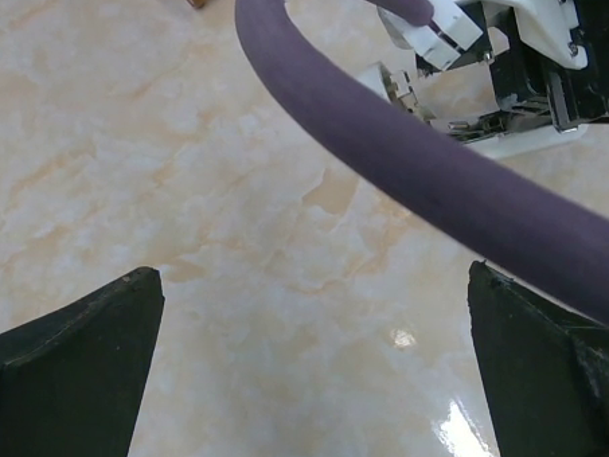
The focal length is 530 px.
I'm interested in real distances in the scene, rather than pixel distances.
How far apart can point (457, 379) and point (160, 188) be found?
0.23 metres

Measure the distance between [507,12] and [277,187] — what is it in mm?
215

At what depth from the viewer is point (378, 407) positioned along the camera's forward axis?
31.5 cm

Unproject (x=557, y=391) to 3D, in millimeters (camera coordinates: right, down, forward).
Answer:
(44, 29, 92)

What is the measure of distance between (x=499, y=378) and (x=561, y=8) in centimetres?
13.2

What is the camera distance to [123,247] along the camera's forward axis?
1.203 feet

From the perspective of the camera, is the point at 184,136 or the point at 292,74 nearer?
the point at 292,74

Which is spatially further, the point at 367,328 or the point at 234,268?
the point at 234,268

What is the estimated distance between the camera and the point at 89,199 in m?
0.38

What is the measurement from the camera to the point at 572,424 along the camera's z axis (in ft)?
0.29

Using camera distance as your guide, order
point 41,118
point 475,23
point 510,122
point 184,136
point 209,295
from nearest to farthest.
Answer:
point 475,23
point 510,122
point 209,295
point 184,136
point 41,118

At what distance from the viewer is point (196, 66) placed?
0.39 metres

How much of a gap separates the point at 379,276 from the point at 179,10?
10.26 inches

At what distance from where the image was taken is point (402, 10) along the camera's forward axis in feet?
0.45

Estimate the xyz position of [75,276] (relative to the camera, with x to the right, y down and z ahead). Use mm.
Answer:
(-160, 33, 367)

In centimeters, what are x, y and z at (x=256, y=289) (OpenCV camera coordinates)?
(-3.1, 4.0, 34.4)

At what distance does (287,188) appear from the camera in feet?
1.17

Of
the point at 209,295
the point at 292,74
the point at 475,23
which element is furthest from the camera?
the point at 209,295

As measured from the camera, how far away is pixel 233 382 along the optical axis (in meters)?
0.33

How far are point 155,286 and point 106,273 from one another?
0.781 ft

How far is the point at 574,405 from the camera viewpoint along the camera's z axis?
86 mm

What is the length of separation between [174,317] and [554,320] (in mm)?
286

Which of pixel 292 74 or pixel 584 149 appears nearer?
pixel 292 74
